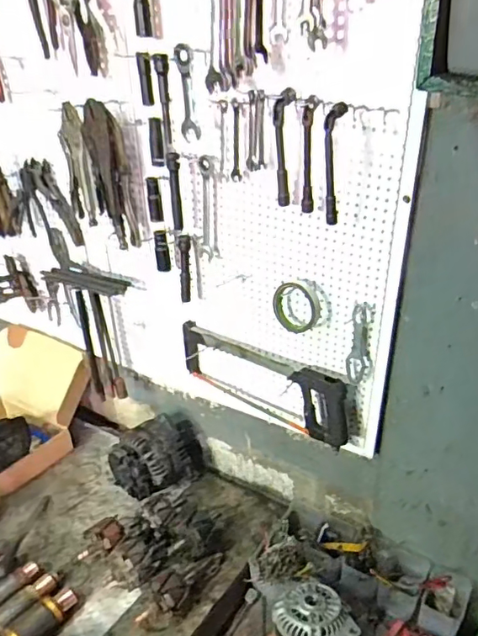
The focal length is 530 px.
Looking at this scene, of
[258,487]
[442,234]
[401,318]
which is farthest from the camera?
[258,487]

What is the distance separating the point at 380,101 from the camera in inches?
29.84

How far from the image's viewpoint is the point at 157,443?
4.166 ft

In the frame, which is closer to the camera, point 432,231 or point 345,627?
point 432,231

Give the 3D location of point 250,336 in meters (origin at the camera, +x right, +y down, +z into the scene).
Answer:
(0.028, 0.041, 1.101)

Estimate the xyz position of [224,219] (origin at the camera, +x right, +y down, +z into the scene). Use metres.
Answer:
(-0.021, -0.176, 1.007)

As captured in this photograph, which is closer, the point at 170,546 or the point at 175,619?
the point at 175,619

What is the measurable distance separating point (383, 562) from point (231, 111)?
3.180 ft

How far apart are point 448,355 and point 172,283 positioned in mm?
578

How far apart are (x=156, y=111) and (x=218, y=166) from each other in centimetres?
14.1

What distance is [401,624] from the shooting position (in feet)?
3.212

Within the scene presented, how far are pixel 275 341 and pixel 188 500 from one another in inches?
19.25

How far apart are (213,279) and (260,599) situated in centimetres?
69.9

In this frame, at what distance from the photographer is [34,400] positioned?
1.583 m

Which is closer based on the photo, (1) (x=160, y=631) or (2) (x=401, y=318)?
(2) (x=401, y=318)

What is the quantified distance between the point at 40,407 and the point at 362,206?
111.2 centimetres

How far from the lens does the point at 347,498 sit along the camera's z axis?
1.193m

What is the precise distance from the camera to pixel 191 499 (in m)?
1.284

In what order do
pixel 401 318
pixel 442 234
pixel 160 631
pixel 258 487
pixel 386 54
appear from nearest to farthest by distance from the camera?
pixel 386 54 → pixel 442 234 → pixel 401 318 → pixel 160 631 → pixel 258 487

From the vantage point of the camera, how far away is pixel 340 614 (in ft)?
3.134

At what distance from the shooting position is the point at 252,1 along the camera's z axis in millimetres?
773

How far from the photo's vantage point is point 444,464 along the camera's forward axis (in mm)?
966

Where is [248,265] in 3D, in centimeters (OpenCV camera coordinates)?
(2.4, -9.7, 102.6)
